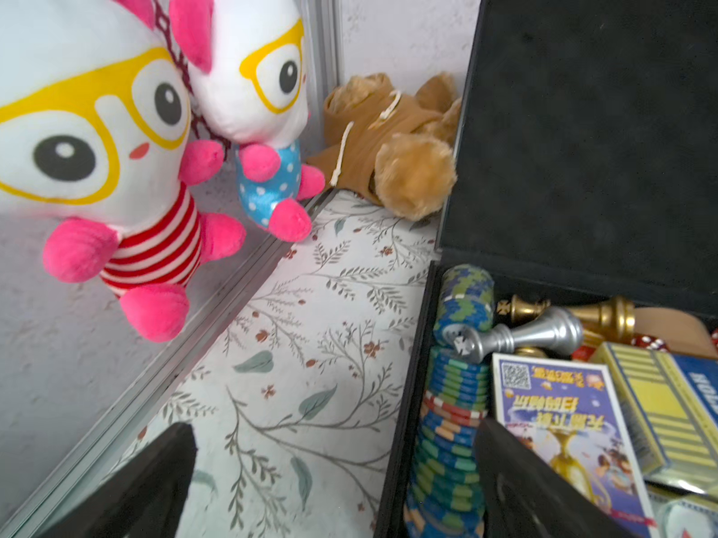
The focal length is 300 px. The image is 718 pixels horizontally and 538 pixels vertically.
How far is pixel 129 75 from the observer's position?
0.140m

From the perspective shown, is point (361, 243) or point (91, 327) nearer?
point (91, 327)

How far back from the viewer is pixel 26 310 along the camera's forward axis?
0.198 m

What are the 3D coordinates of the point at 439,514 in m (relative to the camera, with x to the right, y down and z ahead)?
(0.040, 0.116, 0.155)

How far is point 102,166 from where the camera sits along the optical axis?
0.140m

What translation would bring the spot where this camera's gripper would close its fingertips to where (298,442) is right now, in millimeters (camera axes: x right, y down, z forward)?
(-37, 61, 108)

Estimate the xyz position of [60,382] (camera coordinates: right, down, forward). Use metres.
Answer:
(-0.236, 0.084, 0.225)

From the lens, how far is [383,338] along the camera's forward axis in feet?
0.834

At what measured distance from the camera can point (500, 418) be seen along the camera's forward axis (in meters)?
0.163

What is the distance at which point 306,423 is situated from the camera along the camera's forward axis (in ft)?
0.694

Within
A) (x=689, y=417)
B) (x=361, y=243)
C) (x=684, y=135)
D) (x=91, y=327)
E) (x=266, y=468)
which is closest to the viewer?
(x=689, y=417)

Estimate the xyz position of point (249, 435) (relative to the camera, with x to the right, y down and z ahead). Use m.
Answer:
(-0.077, 0.109, 0.207)

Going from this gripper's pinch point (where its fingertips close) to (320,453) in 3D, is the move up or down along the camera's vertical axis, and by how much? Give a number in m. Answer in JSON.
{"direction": "down", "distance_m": 0.064}

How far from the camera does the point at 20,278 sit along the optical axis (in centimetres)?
19.1

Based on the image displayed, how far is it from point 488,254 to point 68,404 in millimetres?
358

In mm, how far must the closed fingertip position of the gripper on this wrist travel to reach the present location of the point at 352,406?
130

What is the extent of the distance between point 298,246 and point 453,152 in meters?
0.185

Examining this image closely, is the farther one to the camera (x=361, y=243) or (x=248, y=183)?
(x=361, y=243)

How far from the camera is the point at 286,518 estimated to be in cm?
17.6

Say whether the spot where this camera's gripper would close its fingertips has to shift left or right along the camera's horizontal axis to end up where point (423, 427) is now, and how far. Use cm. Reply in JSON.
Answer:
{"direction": "right", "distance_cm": 4.3}

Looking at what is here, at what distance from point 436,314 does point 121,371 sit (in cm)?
28.2

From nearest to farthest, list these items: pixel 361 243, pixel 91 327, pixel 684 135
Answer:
pixel 684 135, pixel 91 327, pixel 361 243

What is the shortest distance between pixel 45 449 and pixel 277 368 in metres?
0.190

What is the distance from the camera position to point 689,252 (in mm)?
218

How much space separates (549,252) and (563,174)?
0.056 m

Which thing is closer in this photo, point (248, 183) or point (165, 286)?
point (165, 286)

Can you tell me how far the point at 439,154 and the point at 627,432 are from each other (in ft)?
0.605
